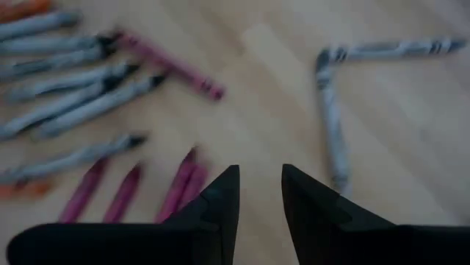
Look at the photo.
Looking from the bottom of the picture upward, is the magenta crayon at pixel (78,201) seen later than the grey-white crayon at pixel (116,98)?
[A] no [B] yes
[A]
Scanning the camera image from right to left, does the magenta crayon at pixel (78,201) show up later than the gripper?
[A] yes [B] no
[A]
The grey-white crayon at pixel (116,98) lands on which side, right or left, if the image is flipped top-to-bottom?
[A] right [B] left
[B]
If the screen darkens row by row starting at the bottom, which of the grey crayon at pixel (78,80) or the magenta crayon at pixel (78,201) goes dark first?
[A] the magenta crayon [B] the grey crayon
[A]
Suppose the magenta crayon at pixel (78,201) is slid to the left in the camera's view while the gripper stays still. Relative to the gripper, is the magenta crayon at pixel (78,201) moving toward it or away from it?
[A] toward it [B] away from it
[B]
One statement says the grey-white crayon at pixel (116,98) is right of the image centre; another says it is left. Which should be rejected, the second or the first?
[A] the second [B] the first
[B]
